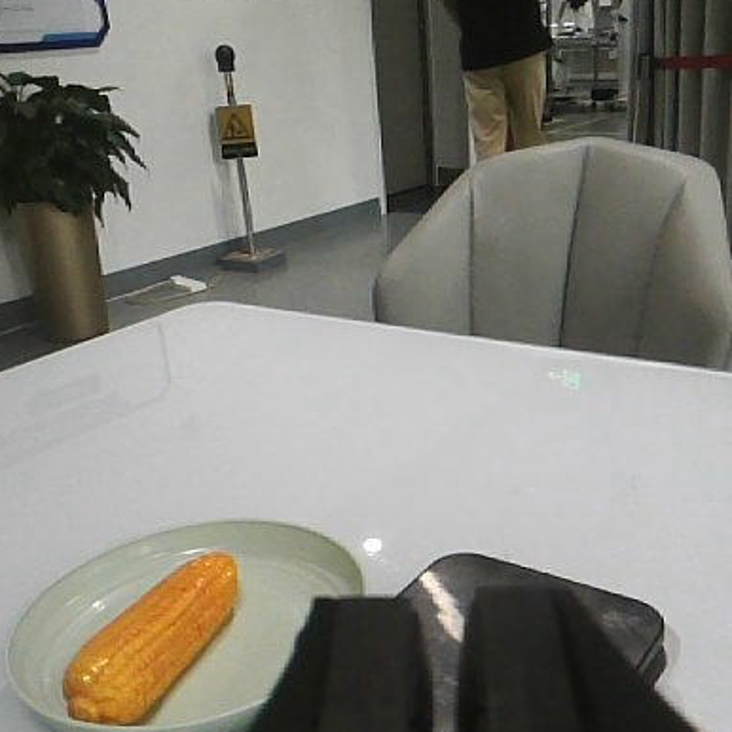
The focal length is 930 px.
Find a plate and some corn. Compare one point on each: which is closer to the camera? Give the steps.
Plate: pixel (291, 567), depth ~ 59.2 cm
Corn: pixel (131, 662), depth ~ 46.5 cm
Comparison: 46.5 < 59.2
Closer: corn
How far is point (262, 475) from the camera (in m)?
0.749
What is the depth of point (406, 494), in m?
0.703
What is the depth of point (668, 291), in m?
1.151
